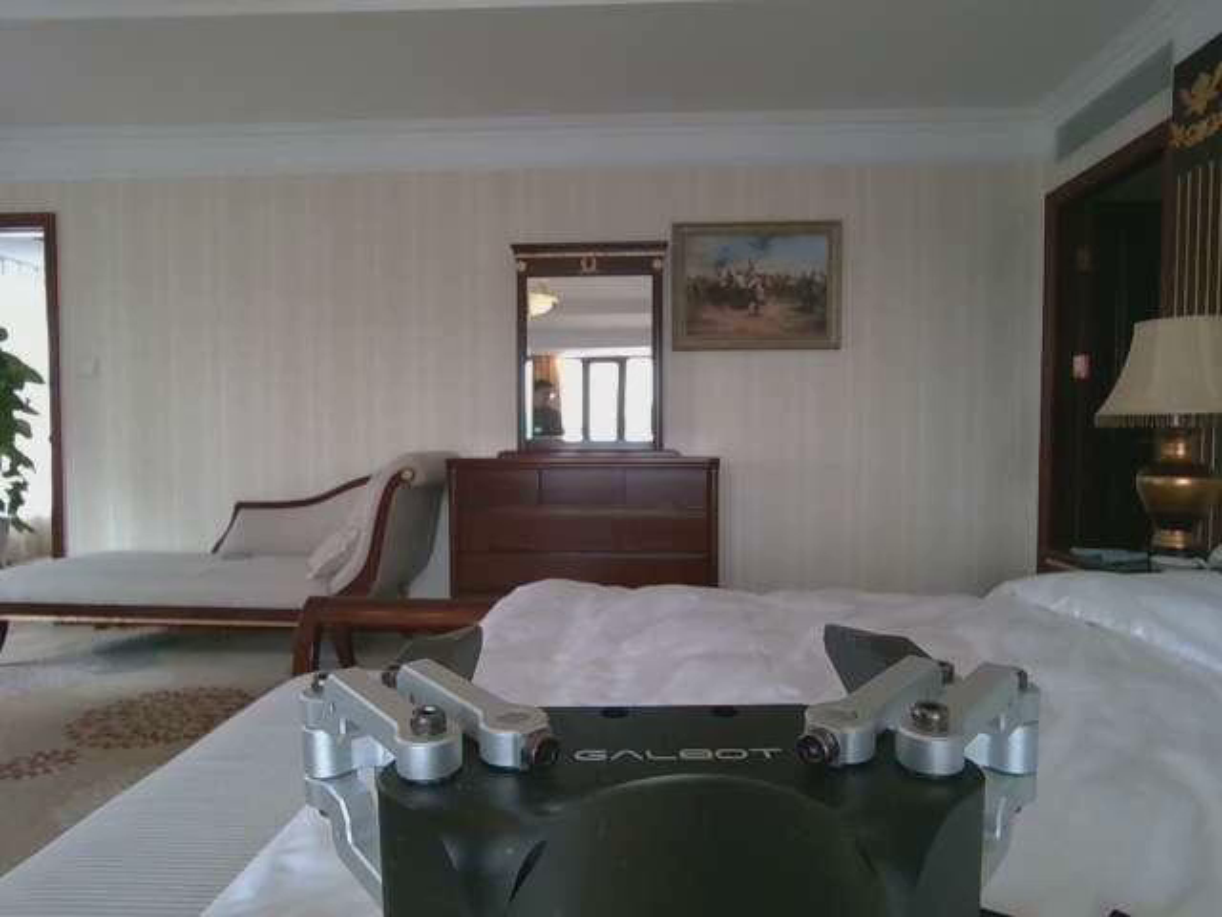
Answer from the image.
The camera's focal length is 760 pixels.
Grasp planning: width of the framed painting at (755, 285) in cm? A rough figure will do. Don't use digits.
seventy-nine centimetres
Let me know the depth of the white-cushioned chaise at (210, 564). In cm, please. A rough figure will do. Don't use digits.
three hundred thirty-six centimetres
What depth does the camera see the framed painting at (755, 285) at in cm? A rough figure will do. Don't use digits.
three hundred fifty-seven centimetres
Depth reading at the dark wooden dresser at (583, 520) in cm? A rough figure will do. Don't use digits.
three hundred eighteen centimetres
